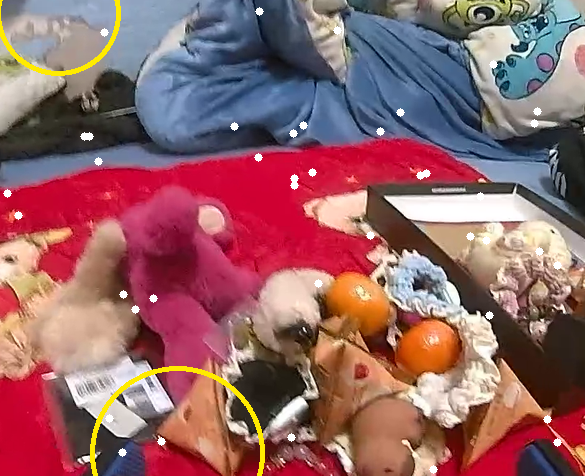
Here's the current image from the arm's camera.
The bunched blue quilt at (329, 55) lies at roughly 0.827 meters from the camera.
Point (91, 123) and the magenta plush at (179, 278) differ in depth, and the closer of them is the magenta plush at (179, 278).
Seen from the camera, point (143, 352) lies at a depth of 0.264 meters.
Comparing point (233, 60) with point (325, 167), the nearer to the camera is point (325, 167).
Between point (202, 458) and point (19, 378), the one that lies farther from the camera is point (19, 378).
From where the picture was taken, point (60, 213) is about 0.499 meters away.
